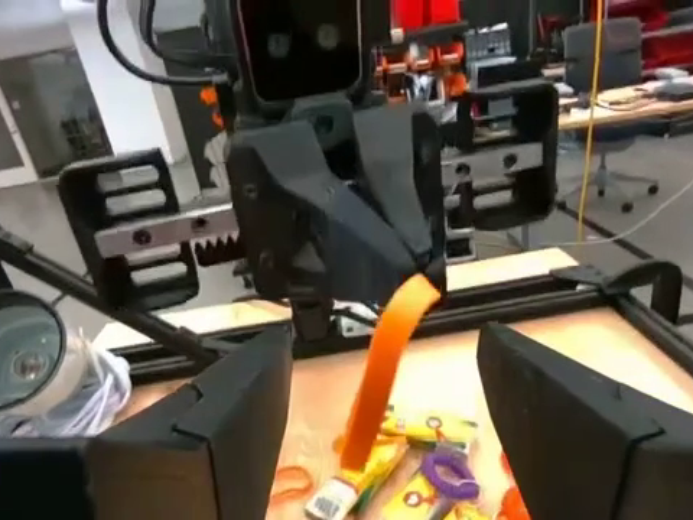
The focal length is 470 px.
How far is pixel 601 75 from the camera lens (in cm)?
301.3

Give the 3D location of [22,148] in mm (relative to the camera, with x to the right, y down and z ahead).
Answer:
(-3388, -1170, 4772)

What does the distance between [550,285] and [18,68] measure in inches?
221.22

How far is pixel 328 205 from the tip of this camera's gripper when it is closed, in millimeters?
46

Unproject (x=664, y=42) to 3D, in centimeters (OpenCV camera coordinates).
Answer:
(276.8, -189.0, 406.5)

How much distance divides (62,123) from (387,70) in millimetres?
4101

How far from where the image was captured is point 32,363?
48.4cm

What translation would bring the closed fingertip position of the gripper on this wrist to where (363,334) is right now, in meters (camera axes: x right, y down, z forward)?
(0.012, 0.072, 0.464)

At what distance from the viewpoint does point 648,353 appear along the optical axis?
488 millimetres

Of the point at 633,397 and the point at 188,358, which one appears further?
the point at 188,358

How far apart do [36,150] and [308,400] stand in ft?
18.204

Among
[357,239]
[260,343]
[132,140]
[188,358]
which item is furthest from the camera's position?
[132,140]

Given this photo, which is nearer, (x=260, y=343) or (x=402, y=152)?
(x=260, y=343)

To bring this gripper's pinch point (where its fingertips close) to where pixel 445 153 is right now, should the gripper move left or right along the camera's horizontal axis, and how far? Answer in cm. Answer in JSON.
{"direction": "right", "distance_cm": 3.0}

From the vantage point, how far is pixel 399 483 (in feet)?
1.284

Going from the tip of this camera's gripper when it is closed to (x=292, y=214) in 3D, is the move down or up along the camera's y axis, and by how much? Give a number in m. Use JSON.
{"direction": "up", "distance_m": 0.034}

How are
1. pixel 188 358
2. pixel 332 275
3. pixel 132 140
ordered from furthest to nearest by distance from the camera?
pixel 132 140 > pixel 188 358 > pixel 332 275

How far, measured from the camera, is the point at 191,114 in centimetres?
412.8

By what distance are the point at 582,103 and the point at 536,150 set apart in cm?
248.9

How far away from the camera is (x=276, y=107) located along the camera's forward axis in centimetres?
17.8

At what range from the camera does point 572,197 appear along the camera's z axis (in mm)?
3343

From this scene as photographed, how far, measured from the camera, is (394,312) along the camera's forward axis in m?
0.104

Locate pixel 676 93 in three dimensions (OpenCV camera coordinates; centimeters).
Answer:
(156.1, -78.9, 221.2)

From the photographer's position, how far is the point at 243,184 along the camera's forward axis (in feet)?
0.501

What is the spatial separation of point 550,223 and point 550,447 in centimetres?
324.4

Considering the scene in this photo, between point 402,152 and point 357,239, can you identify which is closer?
point 357,239

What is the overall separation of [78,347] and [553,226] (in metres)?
3.029
